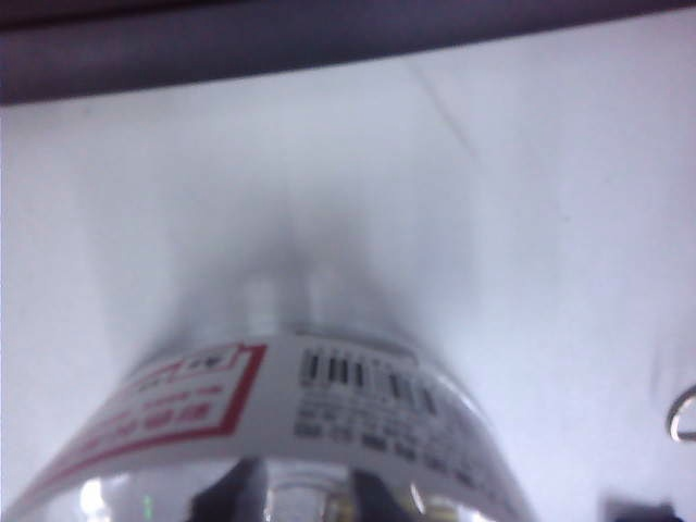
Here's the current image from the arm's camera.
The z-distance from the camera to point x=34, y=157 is 91 millimetres.
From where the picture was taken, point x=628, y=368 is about 103 millimetres away.
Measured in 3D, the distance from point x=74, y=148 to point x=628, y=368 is 117 millimetres.
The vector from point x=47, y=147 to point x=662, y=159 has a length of 114 millimetres.
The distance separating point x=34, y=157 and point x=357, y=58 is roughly 61 millimetres.
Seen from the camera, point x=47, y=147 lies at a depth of 90 millimetres.
